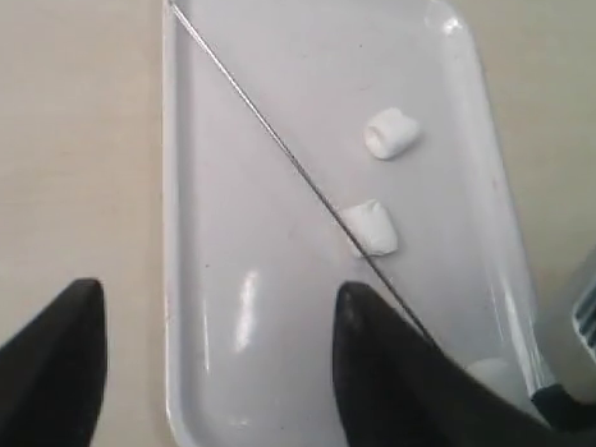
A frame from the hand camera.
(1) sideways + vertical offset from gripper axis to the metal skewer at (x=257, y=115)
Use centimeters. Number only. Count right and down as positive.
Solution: (2.0, 2.3)
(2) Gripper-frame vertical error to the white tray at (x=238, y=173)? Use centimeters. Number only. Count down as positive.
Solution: 4.5
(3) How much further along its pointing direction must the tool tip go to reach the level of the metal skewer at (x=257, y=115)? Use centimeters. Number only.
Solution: 21.4
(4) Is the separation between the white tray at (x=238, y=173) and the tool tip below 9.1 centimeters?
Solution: no
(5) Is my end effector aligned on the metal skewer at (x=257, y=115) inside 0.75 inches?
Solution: no
